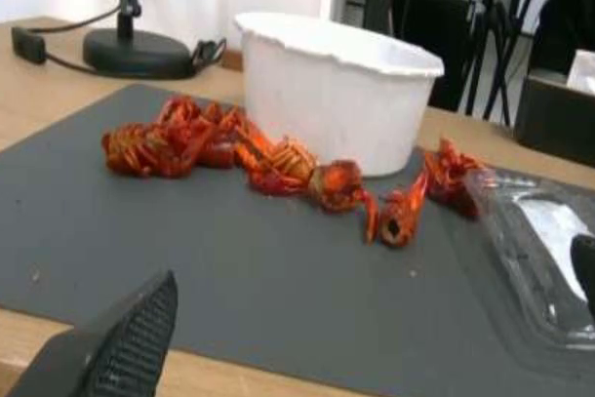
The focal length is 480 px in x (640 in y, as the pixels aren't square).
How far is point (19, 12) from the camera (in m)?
0.846
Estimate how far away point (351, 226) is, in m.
0.390
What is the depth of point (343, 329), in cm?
28.3
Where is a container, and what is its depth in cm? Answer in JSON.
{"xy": [337, 88], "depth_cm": 43.5}
